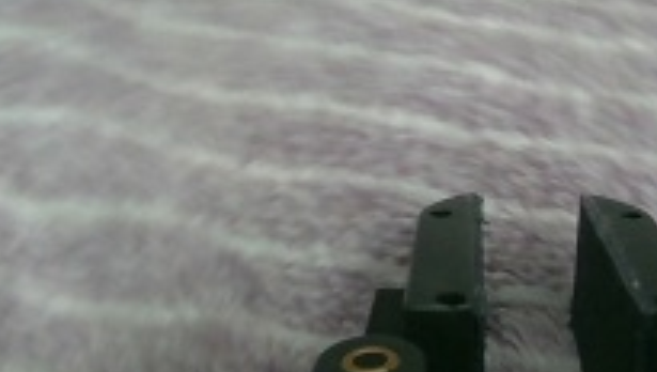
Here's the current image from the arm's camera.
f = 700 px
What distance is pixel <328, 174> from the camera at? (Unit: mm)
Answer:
110
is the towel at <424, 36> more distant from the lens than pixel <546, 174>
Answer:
Yes
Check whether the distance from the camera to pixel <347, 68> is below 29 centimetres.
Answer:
Yes
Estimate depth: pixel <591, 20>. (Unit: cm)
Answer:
14.3
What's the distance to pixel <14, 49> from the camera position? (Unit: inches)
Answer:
5.7
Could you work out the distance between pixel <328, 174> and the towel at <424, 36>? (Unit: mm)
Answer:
48
